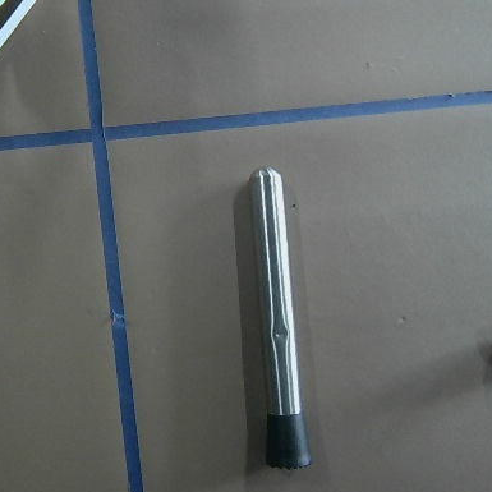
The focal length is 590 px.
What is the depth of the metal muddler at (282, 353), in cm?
40.4
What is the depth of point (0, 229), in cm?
42.1
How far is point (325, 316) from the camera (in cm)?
43.3
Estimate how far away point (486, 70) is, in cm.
45.3
